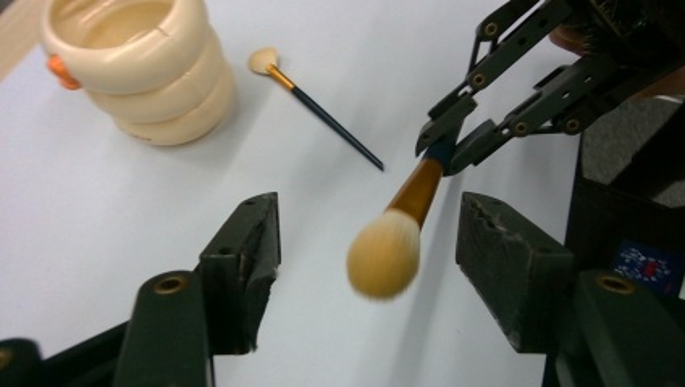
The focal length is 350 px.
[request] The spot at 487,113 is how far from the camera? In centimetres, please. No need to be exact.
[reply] Maybe 30 cm.
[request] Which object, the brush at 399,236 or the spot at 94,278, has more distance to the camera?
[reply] The spot at 94,278 is further.
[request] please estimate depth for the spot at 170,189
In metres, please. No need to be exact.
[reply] Estimated at 0.28 m.
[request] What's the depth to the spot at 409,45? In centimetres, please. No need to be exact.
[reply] Maybe 33 cm.
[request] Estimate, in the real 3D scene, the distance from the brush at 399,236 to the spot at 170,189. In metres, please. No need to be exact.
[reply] It's about 0.23 m.
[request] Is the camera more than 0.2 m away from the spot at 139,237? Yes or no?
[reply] Yes.
